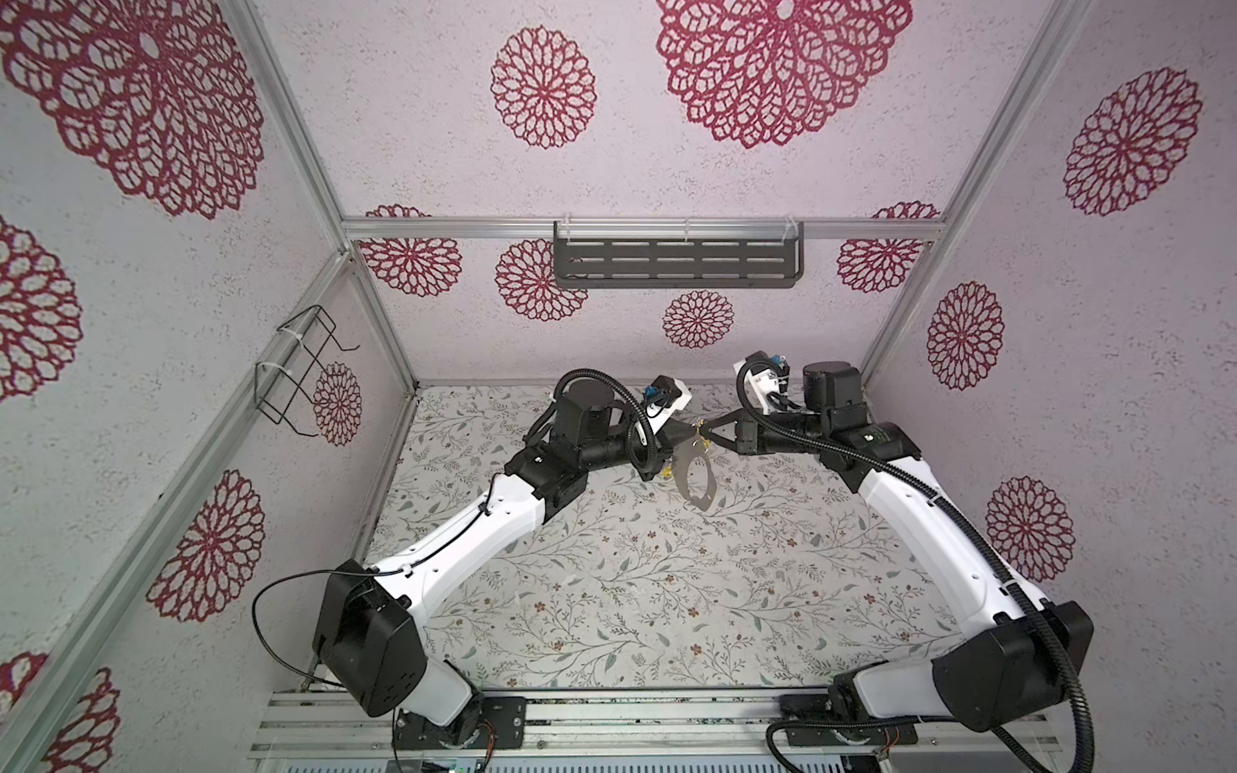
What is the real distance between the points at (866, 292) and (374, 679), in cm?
115.3
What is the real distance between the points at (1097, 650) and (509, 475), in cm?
85.8
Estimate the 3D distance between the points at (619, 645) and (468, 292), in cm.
80.1
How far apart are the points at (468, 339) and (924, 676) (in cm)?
107.3
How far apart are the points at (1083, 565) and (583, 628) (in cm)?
77.4
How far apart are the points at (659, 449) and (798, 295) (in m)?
0.681
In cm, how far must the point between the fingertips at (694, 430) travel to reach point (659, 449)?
10.6
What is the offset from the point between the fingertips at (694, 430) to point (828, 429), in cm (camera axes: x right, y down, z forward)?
14.4, -0.1, -12.9
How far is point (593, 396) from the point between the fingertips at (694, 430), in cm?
20.5
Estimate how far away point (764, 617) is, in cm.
86.3
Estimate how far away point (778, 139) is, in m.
0.841
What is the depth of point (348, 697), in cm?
79.5
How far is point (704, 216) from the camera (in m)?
0.948
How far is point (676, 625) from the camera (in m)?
0.860
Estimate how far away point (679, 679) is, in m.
0.801
